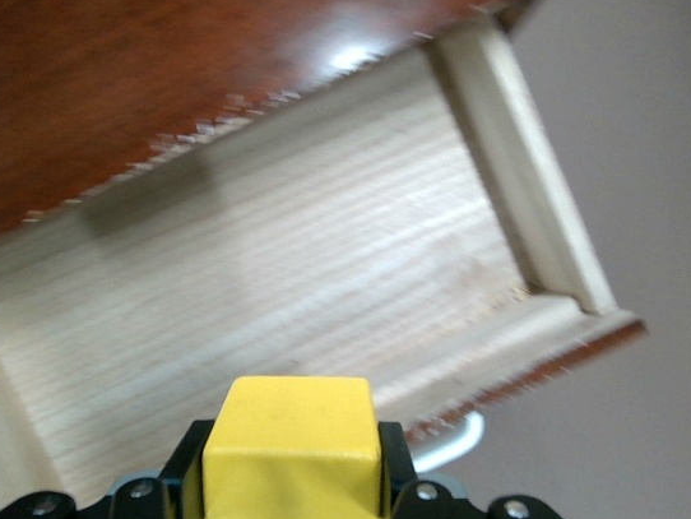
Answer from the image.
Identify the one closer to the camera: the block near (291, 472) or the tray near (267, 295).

The block

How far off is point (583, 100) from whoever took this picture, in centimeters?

About 41.8 centimeters

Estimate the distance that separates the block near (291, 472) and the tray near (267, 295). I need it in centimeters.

About 15.4 centimeters

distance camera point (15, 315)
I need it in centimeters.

About 27.1 centimeters

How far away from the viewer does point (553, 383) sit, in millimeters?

About 412 millimeters

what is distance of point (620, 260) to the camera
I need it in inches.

About 16.4 inches

